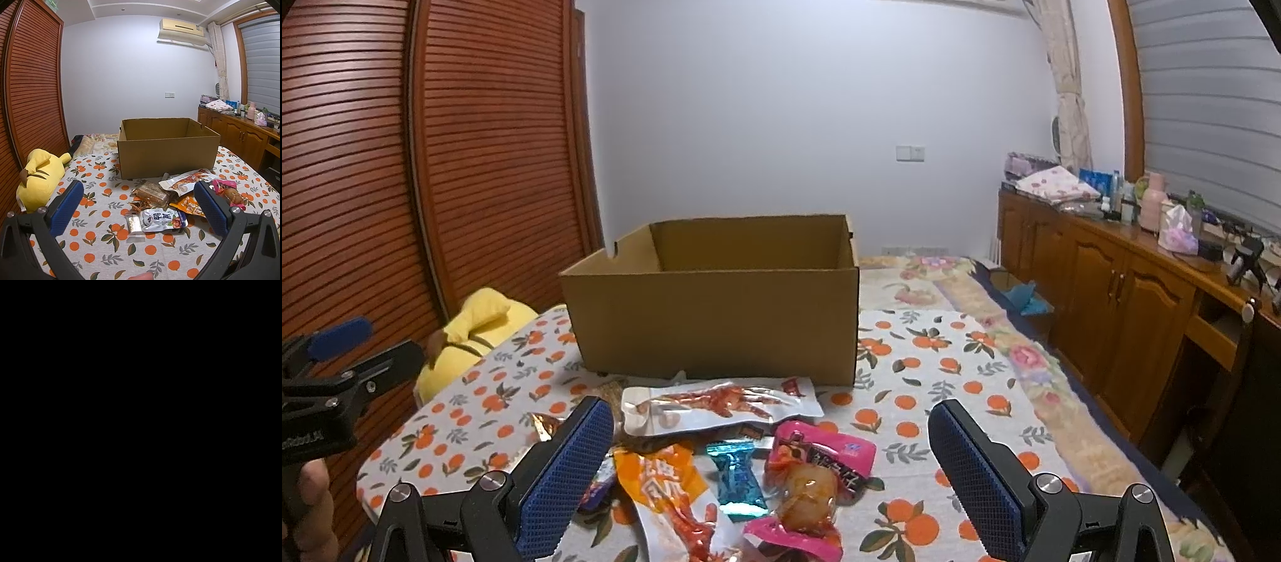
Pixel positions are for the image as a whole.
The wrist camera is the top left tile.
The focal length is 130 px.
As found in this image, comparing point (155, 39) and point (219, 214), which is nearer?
point (219, 214)

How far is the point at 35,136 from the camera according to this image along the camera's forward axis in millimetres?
707

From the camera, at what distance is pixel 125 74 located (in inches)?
77.54

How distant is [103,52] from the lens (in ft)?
5.84

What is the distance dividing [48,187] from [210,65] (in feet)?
9.48

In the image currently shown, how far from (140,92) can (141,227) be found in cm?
211.5

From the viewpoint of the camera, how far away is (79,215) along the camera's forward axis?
0.787 ft

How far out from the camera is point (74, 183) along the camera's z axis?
9.5cm

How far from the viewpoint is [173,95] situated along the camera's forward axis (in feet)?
7.13

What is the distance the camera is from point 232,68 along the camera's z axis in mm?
1569

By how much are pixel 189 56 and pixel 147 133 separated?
219.5cm

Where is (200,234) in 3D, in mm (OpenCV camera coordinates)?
(119, 184, 189)

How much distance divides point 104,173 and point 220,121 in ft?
6.13

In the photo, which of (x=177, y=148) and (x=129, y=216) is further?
(x=177, y=148)

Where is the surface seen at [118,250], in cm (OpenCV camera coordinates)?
(-3.7, 19.5, 17.1)

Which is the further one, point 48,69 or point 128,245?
point 48,69

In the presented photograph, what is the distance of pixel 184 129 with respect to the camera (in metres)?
0.57
